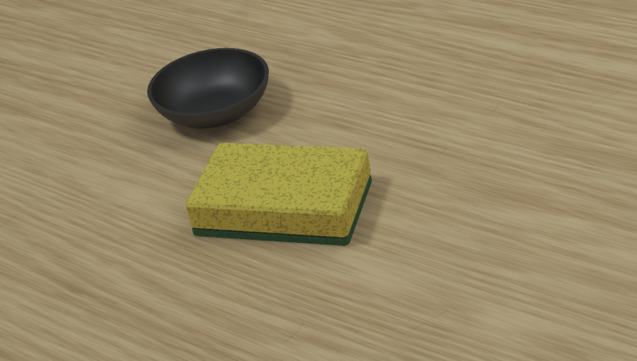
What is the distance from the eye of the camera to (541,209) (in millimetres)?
700

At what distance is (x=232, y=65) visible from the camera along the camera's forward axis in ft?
2.827

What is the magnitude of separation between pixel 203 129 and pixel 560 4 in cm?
30.2

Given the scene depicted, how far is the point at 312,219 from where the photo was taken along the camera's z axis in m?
0.692

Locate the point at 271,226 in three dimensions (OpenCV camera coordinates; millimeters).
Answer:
(-29, 29, 704)

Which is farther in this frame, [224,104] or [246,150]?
[224,104]

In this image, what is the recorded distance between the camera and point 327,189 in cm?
70.3

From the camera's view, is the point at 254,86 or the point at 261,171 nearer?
the point at 261,171

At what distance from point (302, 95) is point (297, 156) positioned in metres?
0.117

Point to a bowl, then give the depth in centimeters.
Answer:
[209,87], 86.2 centimeters

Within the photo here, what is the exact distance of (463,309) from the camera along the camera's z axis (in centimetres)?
64.1

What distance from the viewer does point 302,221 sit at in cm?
69.5

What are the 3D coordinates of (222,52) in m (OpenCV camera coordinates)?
(-0.073, -0.098, 0.861)

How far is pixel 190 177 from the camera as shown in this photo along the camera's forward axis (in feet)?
2.560

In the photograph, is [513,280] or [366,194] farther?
[366,194]

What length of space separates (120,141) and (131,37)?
6.13 inches

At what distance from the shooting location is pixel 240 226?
71.1 cm

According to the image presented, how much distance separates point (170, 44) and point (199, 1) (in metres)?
0.073
